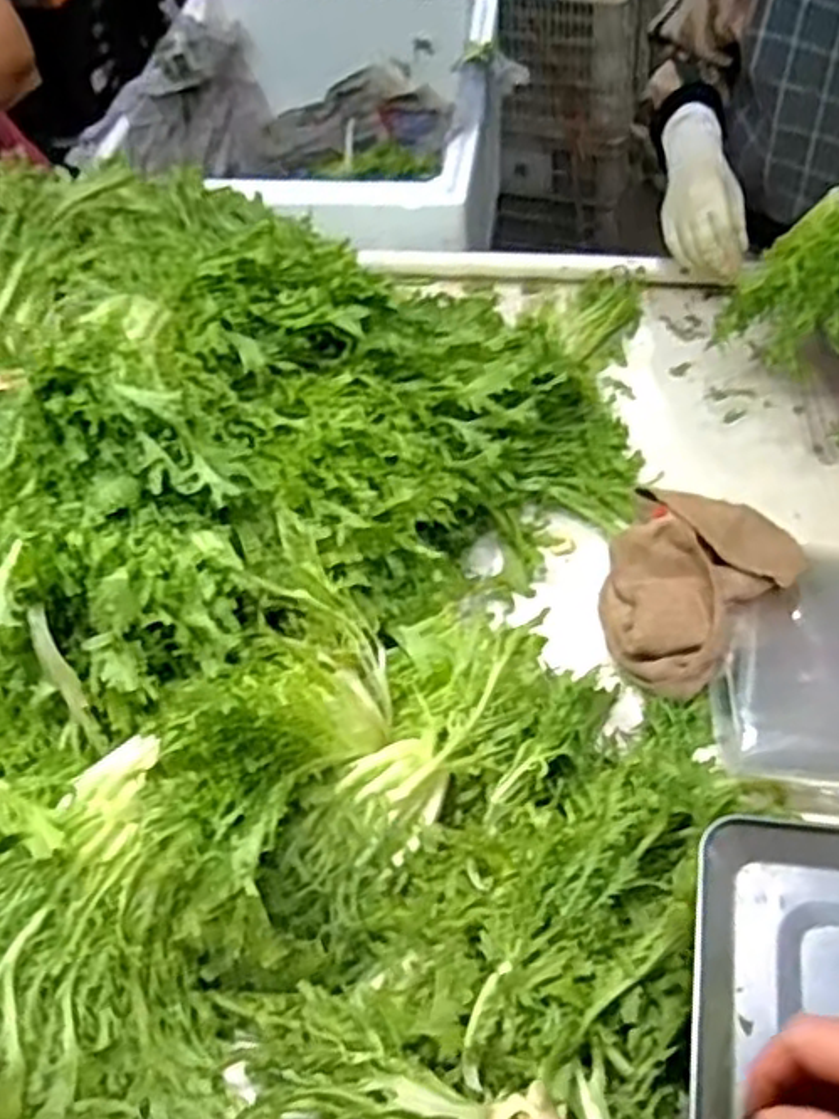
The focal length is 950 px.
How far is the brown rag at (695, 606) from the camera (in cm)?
76.7
